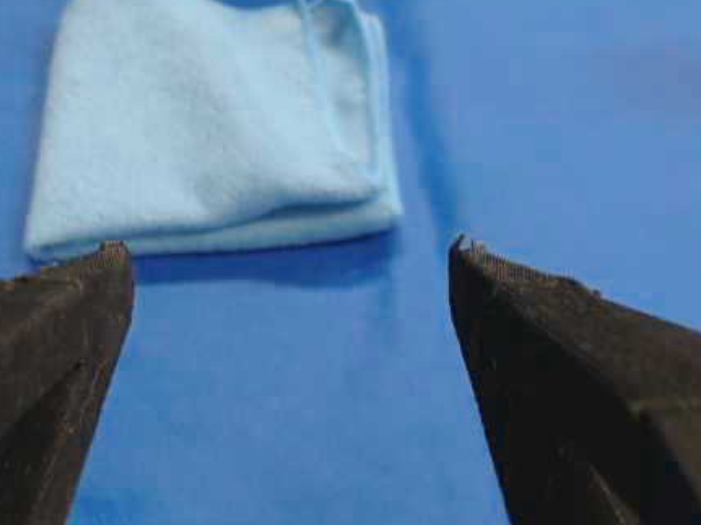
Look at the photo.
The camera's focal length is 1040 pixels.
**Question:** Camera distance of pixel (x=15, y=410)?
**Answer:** 11.4 cm.

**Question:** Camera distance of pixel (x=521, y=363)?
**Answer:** 13.1 cm.

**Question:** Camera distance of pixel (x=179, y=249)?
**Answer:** 40.6 cm.

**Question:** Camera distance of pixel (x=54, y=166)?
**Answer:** 42.0 cm.

